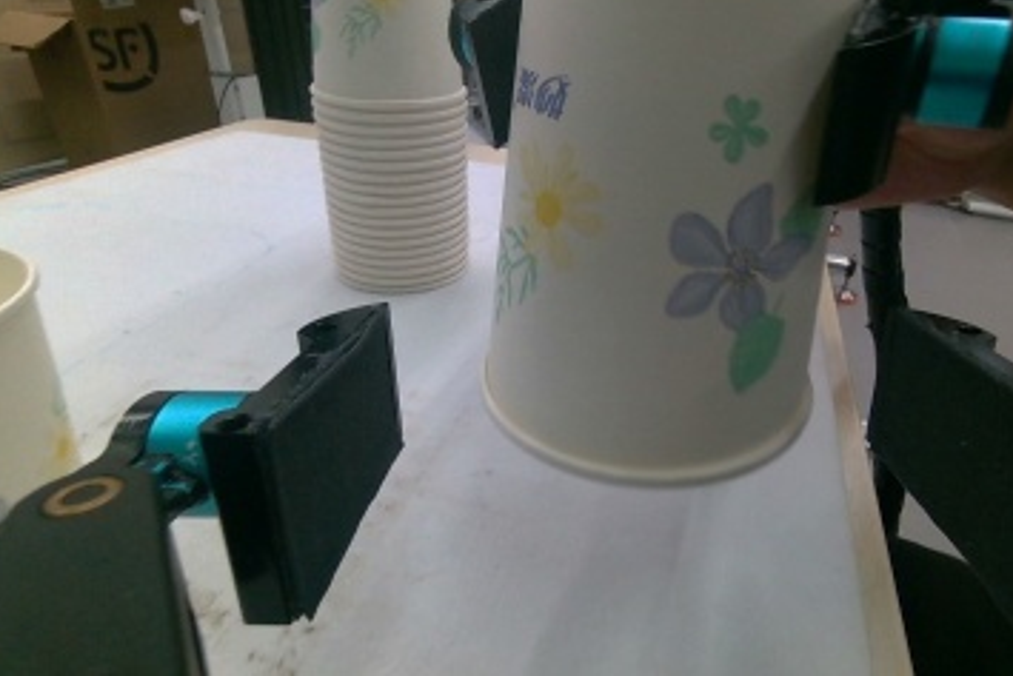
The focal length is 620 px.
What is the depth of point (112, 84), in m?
1.992
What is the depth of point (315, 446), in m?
0.074
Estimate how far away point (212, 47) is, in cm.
195.0
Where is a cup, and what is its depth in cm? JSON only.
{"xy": [660, 278], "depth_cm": 9.6}
